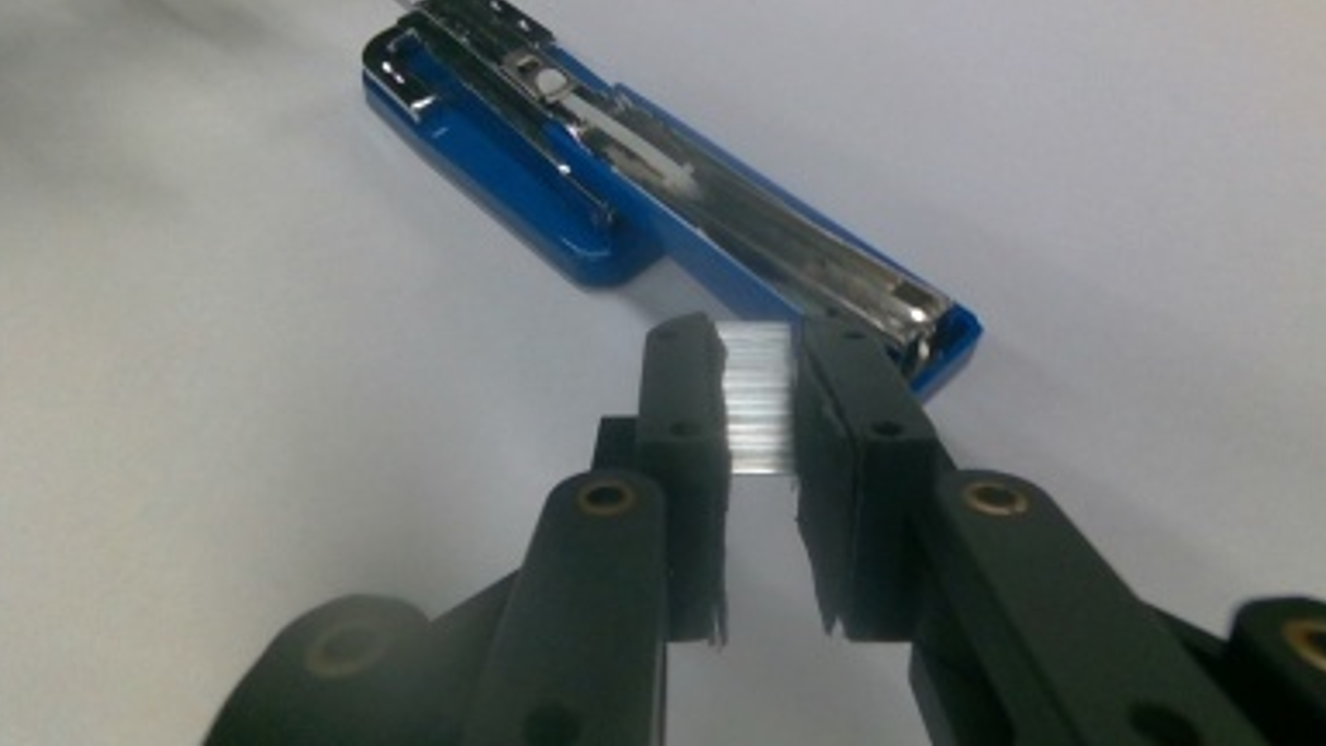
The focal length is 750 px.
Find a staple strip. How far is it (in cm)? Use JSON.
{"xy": [754, 398], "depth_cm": 9.3}
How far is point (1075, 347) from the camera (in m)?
0.175
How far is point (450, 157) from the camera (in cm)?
21.9
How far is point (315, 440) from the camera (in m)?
0.176
